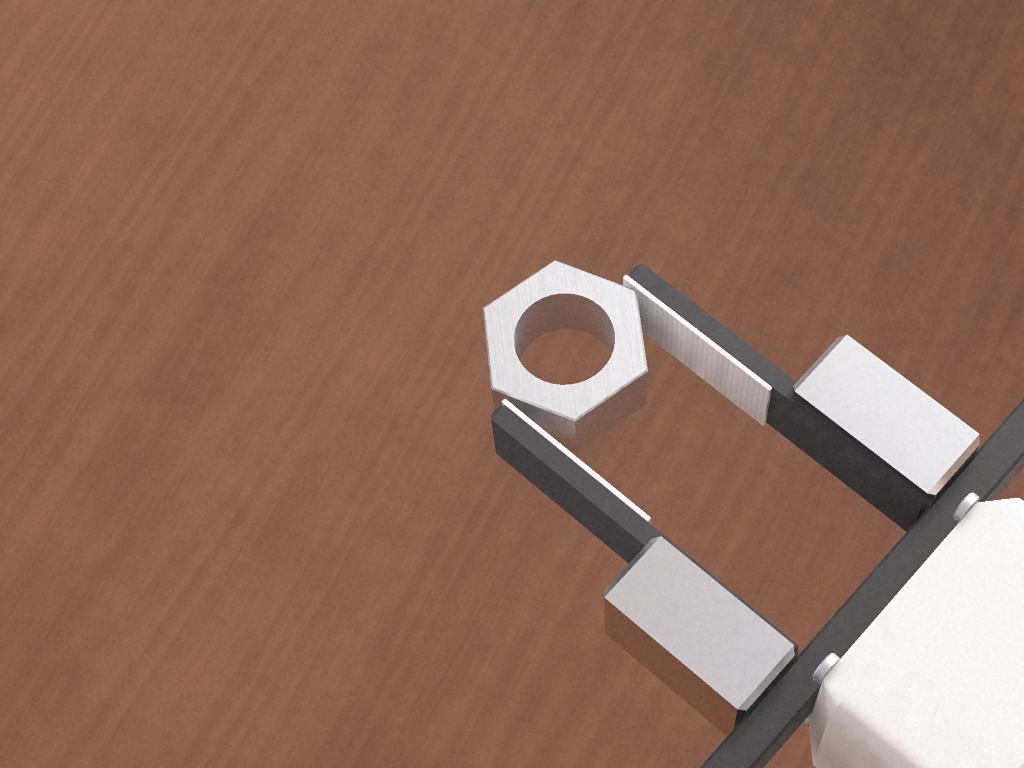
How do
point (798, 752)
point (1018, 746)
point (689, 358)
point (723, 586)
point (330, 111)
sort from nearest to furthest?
point (1018, 746) → point (723, 586) → point (689, 358) → point (798, 752) → point (330, 111)

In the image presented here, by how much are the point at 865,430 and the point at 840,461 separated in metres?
0.010

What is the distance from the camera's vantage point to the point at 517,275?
116.8cm

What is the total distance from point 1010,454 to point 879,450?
2.1 cm

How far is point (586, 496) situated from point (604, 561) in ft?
2.590

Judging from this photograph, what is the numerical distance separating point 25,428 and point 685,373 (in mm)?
371

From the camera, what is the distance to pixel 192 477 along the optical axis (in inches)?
44.48

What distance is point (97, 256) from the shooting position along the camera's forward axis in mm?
1179

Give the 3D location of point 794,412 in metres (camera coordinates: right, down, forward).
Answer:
(0.046, 0.005, 0.330)

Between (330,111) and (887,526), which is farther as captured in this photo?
(330,111)

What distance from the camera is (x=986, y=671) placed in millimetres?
298

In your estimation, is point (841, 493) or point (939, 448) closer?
point (939, 448)

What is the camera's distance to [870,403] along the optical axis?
1.064 ft

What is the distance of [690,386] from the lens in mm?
1142

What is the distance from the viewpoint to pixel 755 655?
12.14 inches

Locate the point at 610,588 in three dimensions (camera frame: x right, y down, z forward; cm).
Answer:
(1.5, 3.2, 31.4)

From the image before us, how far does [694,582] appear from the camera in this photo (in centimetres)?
31.3

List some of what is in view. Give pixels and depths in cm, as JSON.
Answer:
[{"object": "nut", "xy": [576, 309], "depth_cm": 34.3}]
